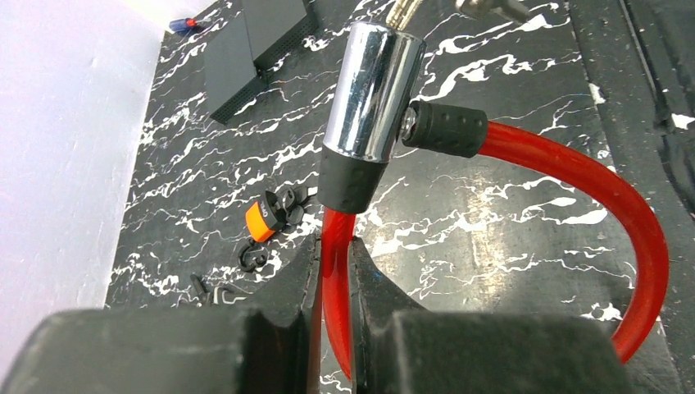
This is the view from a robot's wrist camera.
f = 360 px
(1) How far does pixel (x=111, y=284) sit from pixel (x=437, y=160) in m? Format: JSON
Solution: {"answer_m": 0.571}
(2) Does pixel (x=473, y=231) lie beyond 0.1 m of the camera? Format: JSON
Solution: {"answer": true}
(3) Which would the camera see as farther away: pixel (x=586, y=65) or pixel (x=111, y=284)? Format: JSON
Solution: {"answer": "pixel (x=111, y=284)"}
